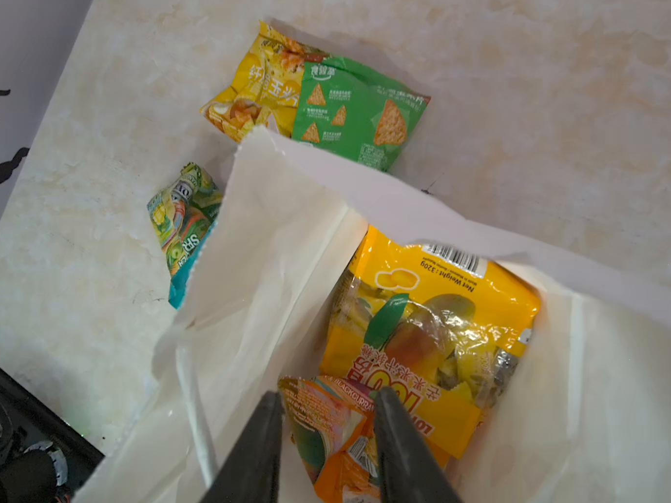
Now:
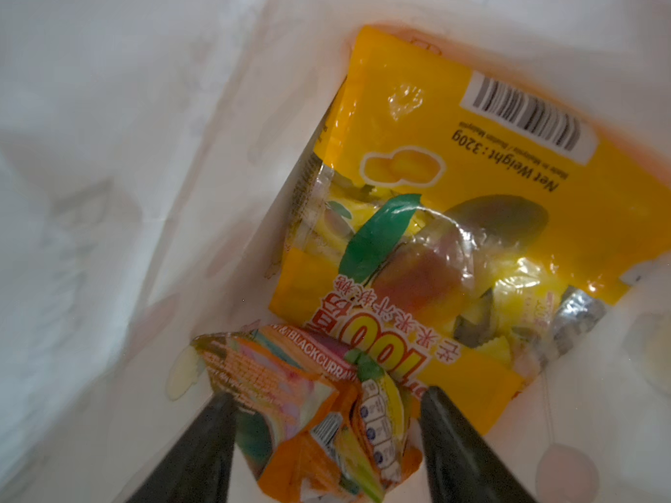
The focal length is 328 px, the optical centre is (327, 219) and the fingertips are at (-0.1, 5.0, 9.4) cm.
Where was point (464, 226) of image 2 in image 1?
[434, 312]
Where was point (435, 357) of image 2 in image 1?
[425, 397]
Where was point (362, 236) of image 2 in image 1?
[377, 318]
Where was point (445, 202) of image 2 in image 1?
[422, 297]
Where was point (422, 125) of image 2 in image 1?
[405, 258]
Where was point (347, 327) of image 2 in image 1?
[370, 379]
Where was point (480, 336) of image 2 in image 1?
[451, 382]
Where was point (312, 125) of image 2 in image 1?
[350, 256]
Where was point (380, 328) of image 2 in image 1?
[390, 379]
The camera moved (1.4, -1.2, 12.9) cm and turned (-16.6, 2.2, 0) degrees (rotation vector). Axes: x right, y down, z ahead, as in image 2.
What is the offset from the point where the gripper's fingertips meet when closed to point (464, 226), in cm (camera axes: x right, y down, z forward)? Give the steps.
Match in image 1: (434, 312)
Lens distortion: small
Without the rotation = (434, 312) rotated by (16.6, -2.2, 0) degrees = (416, 214)
Disparity in x = 416 - 464 = -48 px
Pixels from centre = 416 - 327 = 89 px
Depth = (focal length × move right - pixels from centre × move ahead) / disparity = (328 × 1.4 - 89 × 12.9) / (-48) = (459.2 - 1148.1) / (-48) = -688.9 / (-48) = 14.4 cm
Right of the camera = (x - centre x) × depth / focal length = (464 - 327) × 14.4 / 328 = 6.0 cm
Down from the camera = (y - centre y) × depth / focal length = (226 - 219) × 14.4 / 328 = 0.3 cm
From the fingertips = (right, down, depth) - fingertips = (6.0, 0.3, 14.4) - (-0.1, 5.0, 9.4) = (6.1, -4.7, 5.0) cm
Would closing now pinch that exact spot? no
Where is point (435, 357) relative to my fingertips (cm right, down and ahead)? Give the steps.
Match in image 1: (425, 397)
Lens distortion: small, but non-square pixels can throw off triangulation
Depth ≈ 16.4 cm
Right of the camera ≈ 5.4 cm
Down from the camera ≈ 6.5 cm
From the fingertips = (right, down, depth) - fingertips = (5.4, 6.5, 16.4) - (-0.1, 5.0, 9.4) = (5.5, 1.5, 7.0) cm
Would closing now pinch that exact spot? no
